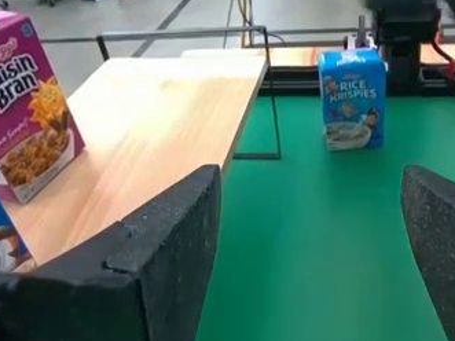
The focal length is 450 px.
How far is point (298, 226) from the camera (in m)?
0.470
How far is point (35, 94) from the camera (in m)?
0.330
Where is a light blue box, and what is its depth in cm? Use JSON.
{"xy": [352, 69], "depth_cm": 51.0}
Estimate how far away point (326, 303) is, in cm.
39.1
